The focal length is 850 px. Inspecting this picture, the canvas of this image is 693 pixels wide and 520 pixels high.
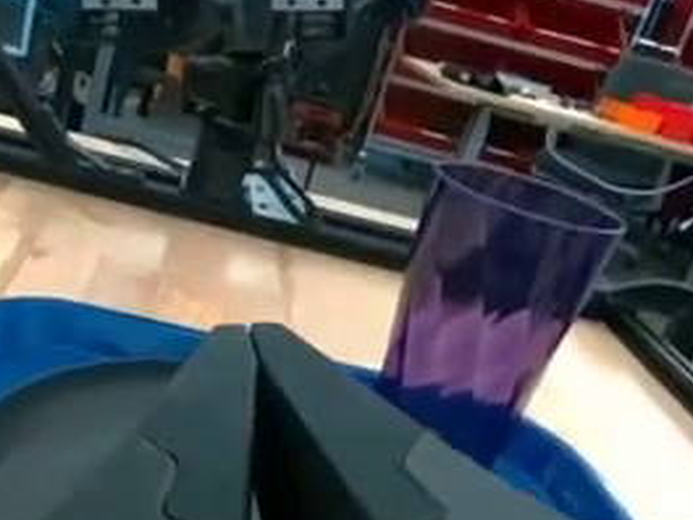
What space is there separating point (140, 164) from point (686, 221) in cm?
353.0

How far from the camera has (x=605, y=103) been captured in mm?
3459

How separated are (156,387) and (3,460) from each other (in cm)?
9.2

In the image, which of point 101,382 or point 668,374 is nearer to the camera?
point 101,382

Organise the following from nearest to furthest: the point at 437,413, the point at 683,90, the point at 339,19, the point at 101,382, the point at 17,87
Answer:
the point at 101,382
the point at 437,413
the point at 339,19
the point at 17,87
the point at 683,90

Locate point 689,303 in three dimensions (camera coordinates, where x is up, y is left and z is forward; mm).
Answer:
(-35, -282, 803)

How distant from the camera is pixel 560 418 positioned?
58.4 cm

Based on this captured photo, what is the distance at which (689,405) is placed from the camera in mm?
673

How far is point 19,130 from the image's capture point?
2.352 ft

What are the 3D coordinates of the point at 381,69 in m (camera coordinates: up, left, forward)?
(0.824, -0.134, 3.739)

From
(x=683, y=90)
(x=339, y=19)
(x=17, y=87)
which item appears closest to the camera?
(x=339, y=19)

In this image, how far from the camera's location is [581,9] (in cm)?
392.4

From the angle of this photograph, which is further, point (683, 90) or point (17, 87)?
point (683, 90)

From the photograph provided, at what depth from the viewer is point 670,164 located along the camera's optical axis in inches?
147.70

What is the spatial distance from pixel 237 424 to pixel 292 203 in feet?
2.22

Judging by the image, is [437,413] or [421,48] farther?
[421,48]

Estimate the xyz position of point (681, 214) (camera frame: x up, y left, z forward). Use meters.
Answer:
(0.204, -1.364, 3.941)

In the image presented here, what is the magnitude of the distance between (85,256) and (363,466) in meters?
0.54

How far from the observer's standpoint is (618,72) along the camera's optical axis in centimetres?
372.2

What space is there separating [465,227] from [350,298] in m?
0.26

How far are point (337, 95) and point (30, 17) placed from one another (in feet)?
5.19

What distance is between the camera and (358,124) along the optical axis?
3.74 metres

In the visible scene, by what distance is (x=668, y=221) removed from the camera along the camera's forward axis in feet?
13.05
